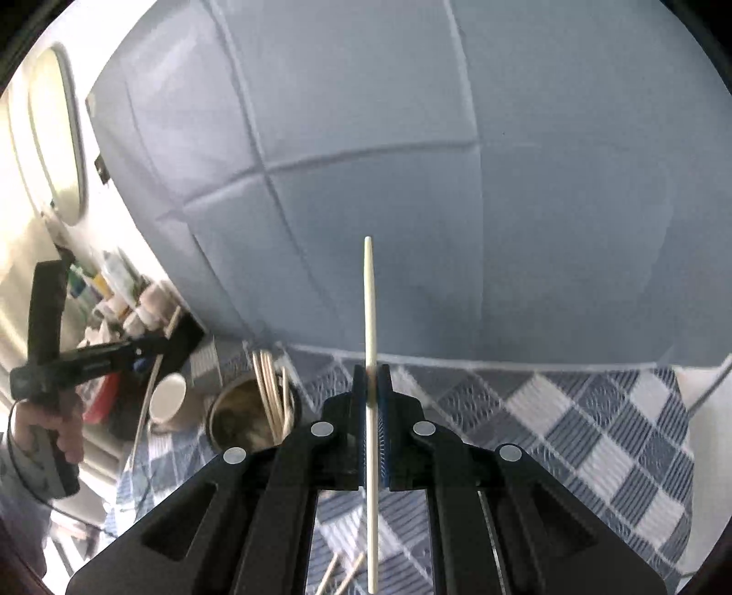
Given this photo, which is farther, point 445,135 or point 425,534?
point 425,534

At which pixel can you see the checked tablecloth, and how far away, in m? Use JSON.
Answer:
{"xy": [571, 420], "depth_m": 0.284}

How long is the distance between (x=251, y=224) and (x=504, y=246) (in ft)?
0.932

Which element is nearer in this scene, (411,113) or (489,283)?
(411,113)

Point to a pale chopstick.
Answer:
[369,298]

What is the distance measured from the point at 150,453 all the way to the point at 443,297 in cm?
59.8

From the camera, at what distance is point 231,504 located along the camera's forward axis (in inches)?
1.88

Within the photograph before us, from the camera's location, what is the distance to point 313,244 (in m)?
0.311

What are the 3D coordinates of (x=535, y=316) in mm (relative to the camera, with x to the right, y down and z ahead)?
(200, 14, 287)

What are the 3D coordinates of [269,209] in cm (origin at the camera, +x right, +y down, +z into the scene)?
(-10.7, -10.7, 29.2)

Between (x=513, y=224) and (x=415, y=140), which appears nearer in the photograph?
(x=415, y=140)

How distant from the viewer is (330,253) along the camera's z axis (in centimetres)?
31.4

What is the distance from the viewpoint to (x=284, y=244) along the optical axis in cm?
32.4

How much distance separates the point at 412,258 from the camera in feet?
0.940

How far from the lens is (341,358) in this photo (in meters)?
0.465

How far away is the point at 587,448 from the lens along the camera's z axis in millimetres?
248

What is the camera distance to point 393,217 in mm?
258

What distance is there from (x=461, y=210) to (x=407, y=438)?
0.686 feet

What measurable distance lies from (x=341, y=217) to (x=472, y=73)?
18.6 cm
